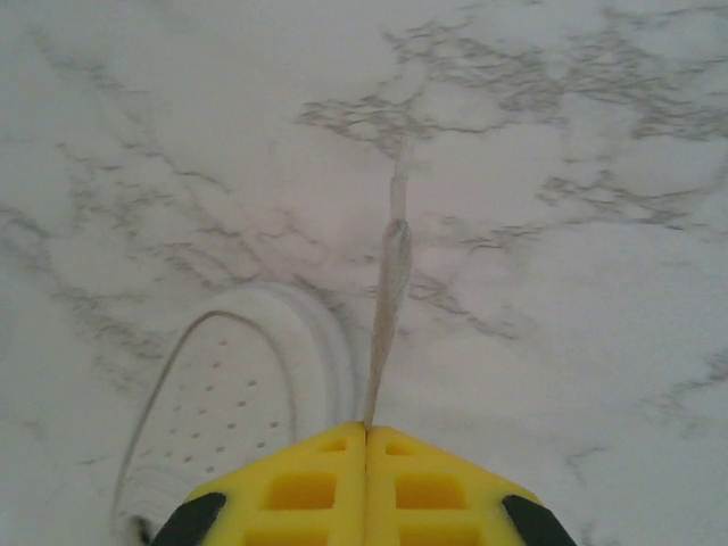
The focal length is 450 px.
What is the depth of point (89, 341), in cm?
24.4
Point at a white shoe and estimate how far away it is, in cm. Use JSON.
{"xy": [256, 378], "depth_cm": 15.5}
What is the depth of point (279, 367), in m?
0.157
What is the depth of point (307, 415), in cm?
15.9
